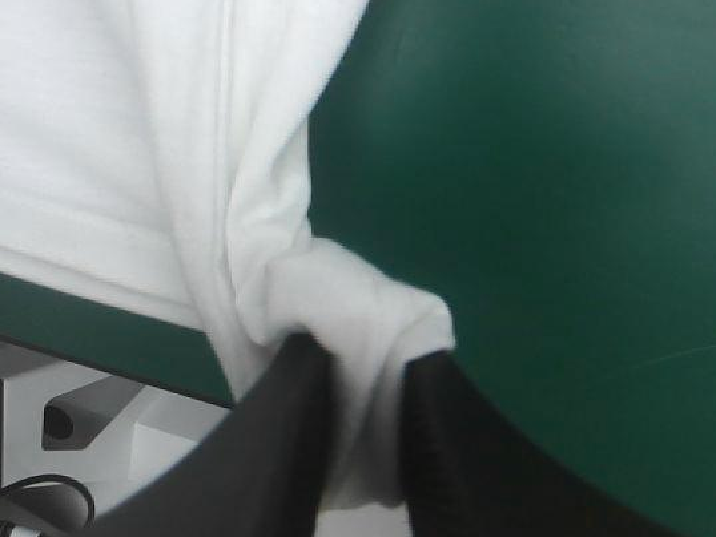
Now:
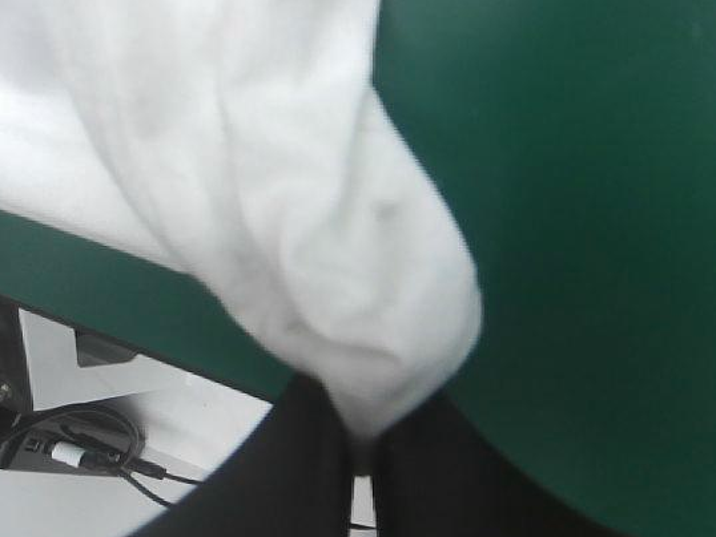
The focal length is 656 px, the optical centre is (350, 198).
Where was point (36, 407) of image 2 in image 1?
[4, 483]
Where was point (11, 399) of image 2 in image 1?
out of view
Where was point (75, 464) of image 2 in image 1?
out of view
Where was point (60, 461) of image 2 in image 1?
out of view
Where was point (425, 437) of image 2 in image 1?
on the gripper
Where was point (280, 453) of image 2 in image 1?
on the gripper
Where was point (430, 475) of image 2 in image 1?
on the gripper
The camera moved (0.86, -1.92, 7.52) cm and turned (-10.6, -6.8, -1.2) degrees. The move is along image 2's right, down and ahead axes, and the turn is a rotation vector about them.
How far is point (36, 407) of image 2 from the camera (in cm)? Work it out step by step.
In image 1: (4, 483)
Lens distortion: small
Corrected for the turn = (4, 483) rotated by (10.6, 6.8, 1.2) degrees = (110, 332)
Shift in y = 332 - 407 = -75 px
Pixels from centre = 332 - 198 = 134 px
Depth = (focal length * move down - pixels from centre * move ahead) / shift = (656 * (-1.92) - 134 * 7.52) / (-75) = (-1259.52 - 1007.68) / (-75) = -2267.2 / (-75) = 30.2 cm
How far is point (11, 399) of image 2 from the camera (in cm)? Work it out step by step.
In image 1: out of view, so can't triangulate
Depth ≈ 29.9 cm
